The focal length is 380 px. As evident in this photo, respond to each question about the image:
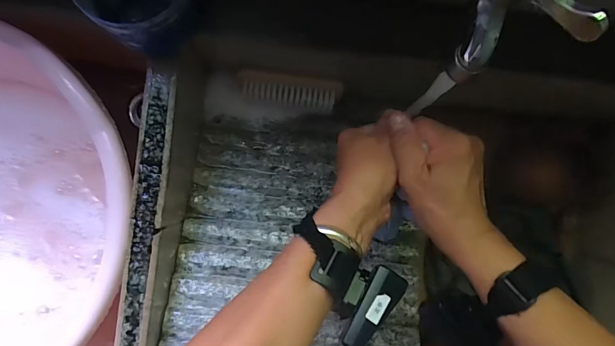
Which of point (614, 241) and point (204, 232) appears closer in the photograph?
point (204, 232)

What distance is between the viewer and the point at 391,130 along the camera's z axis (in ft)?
1.112

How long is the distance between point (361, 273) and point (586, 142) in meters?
0.443

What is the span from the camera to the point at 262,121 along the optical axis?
524 mm

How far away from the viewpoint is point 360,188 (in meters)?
0.318

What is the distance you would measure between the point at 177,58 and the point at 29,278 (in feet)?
1.219

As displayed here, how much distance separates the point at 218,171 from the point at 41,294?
289mm

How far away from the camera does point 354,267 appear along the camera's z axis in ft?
1.012

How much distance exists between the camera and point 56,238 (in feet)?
1.666

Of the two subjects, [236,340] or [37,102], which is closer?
[236,340]

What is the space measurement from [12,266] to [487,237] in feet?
1.904

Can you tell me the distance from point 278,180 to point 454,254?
25.9 centimetres

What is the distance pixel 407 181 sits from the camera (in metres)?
0.317

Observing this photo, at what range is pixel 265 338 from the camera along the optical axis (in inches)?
9.76

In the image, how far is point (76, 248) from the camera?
51.5 centimetres

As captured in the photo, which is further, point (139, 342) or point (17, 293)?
point (17, 293)

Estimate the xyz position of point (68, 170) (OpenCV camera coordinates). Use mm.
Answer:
(-320, -4, 511)

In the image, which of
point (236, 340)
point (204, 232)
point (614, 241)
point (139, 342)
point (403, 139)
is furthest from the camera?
point (614, 241)

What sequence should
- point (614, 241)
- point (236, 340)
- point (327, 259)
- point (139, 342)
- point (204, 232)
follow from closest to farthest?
point (236, 340), point (327, 259), point (139, 342), point (204, 232), point (614, 241)

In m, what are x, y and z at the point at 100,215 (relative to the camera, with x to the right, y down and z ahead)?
(-0.282, 0.059, 0.521)

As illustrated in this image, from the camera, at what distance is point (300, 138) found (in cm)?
52.8

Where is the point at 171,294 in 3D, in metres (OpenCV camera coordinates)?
(-0.159, 0.142, 0.445)

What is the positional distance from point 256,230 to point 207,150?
0.128 m
